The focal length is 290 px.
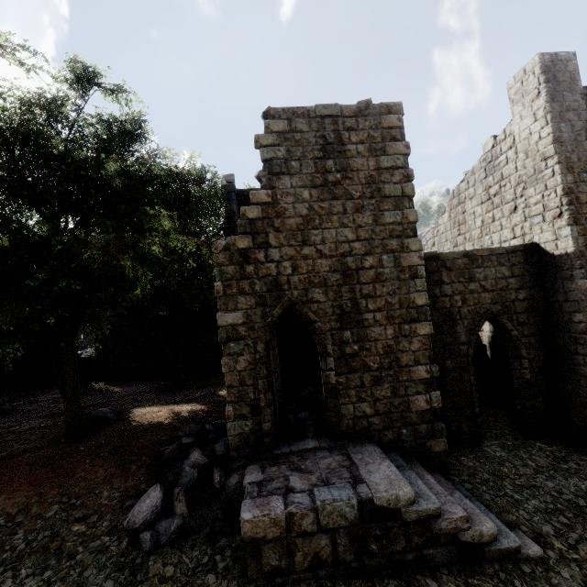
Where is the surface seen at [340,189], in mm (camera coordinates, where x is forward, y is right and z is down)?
(8586, 1382, -3045)

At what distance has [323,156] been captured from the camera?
28.2 ft

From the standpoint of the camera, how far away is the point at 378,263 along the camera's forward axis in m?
8.55

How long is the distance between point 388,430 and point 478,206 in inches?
424

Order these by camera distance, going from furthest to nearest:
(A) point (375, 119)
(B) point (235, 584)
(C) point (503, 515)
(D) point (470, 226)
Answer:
(D) point (470, 226) → (A) point (375, 119) → (C) point (503, 515) → (B) point (235, 584)

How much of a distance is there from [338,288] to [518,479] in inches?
281

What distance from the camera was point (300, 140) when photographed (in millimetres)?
8562

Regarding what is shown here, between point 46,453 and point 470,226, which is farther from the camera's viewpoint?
point 470,226

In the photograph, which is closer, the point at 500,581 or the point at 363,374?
the point at 500,581

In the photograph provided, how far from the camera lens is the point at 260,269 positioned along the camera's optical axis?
27.0 feet

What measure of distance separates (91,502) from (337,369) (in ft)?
23.1

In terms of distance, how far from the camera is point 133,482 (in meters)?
7.90

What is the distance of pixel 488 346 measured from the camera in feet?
44.2

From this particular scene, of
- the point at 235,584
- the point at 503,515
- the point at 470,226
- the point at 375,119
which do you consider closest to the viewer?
the point at 235,584

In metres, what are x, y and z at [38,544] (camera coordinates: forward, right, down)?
(6.26, -5.45, 5.35)

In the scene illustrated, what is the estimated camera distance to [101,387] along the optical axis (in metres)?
17.2

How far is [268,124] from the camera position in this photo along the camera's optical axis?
8445mm

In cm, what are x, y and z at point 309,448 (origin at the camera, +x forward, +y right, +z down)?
(794, 43, 418)

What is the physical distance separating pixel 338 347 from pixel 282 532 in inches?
170

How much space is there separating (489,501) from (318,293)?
6735mm

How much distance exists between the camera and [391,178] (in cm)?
875

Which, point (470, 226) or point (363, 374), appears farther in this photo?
point (470, 226)

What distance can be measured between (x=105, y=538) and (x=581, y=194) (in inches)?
621
